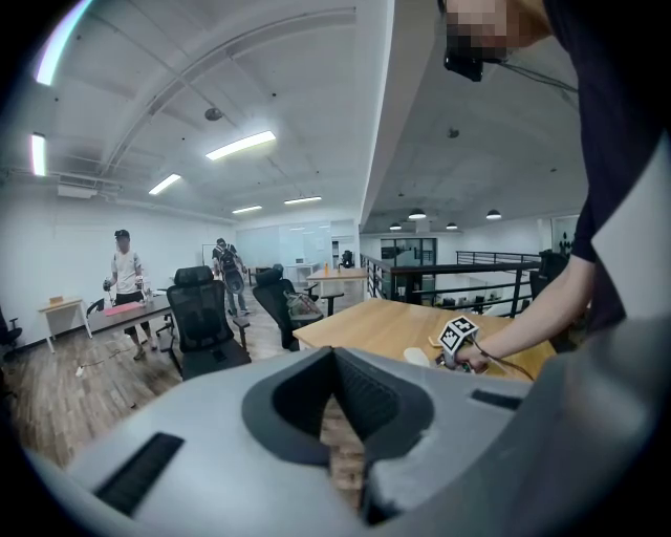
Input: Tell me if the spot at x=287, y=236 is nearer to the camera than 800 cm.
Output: Yep.
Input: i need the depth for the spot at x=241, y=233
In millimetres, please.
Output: It's 5551 mm away.
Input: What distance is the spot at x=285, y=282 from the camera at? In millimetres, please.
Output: Estimated at 1656 mm.
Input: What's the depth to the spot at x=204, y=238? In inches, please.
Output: It's roughly 179 in from the lens.
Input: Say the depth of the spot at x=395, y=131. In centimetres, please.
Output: Around 101 cm.
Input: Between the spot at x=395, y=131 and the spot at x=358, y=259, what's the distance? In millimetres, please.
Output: About 4962 mm.
